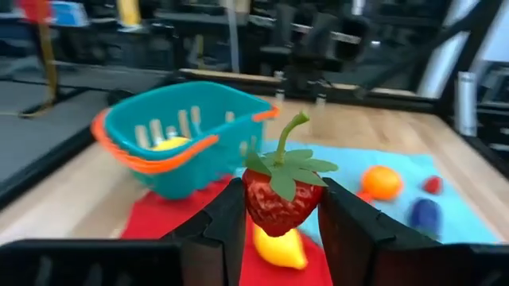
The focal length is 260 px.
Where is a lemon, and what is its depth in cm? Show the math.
Position in the image: (280, 249)
Edges: (255, 244), (303, 249)
Span in pixels = √((303 − 255)² + (249 − 244)²) = 48 px
Real span ≈ 4.9 cm
Depth = focal length × real span / span in pixels = 260 × 4.9 / 48 = 26.5 cm
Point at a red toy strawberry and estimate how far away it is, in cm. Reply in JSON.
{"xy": [283, 183], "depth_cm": 9.3}
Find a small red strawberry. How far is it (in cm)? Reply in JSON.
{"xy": [432, 186], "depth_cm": 37.7}
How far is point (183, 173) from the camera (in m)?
0.304
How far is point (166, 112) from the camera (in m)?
0.418
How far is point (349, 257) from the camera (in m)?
0.072
